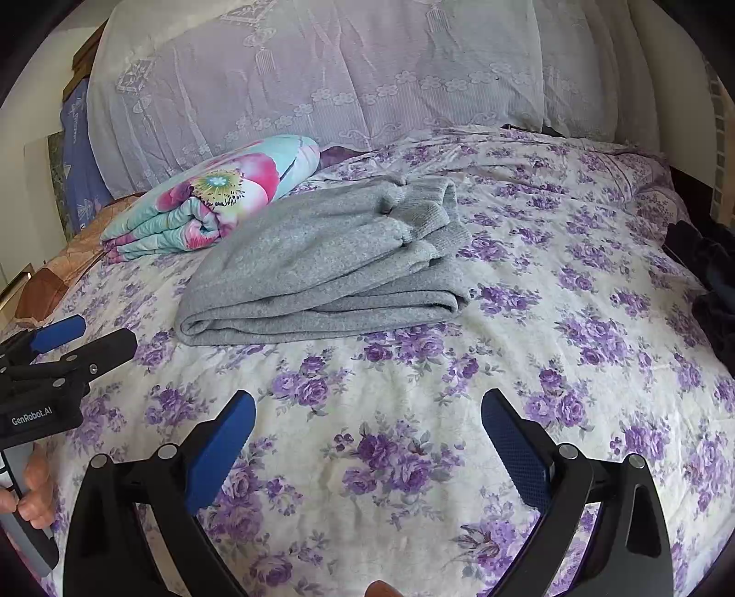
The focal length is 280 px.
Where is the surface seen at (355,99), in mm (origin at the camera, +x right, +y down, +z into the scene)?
(-34, -529, 552)

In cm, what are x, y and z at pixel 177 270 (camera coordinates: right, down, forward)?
(-26.1, -5.9, 31.8)

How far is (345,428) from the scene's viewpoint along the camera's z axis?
14.7cm

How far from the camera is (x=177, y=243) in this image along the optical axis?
36.8 cm

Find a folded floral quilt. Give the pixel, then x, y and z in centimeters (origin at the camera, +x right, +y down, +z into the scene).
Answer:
[212,197], at (-22.6, -16.8, 33.8)

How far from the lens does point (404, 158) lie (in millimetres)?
559

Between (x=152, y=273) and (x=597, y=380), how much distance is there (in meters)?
0.537

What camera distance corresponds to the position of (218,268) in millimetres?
219

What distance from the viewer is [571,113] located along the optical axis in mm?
419

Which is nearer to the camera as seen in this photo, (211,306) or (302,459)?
(302,459)

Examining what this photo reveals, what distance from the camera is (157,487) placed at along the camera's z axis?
47 millimetres

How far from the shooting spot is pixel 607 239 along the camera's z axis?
0.985 feet

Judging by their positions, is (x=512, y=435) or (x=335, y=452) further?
(x=335, y=452)

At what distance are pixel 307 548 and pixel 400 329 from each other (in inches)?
6.12

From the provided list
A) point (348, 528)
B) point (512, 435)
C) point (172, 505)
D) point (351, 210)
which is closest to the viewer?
point (172, 505)

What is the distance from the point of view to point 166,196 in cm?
34.9

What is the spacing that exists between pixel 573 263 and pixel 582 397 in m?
0.193

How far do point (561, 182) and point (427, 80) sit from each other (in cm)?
37.4
